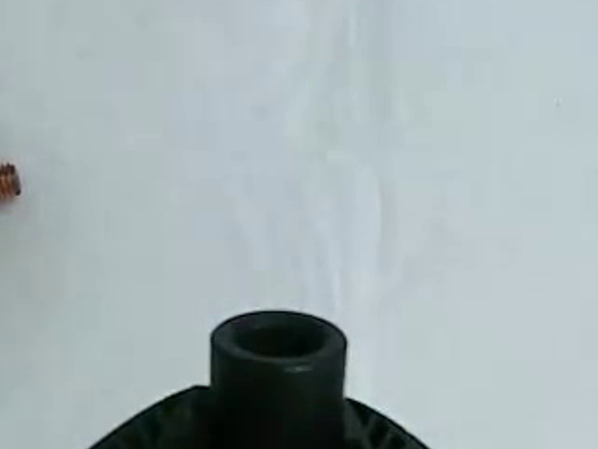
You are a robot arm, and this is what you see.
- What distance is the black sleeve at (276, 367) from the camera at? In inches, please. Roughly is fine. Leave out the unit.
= 4
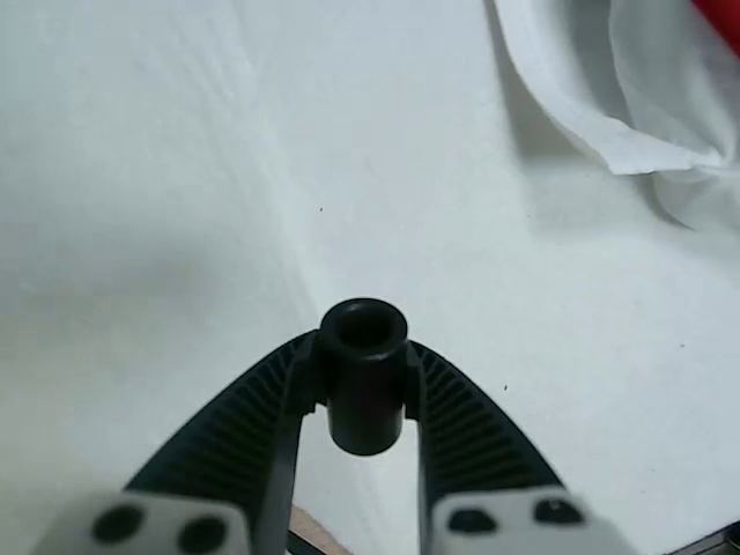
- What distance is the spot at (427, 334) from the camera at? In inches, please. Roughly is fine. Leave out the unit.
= 9
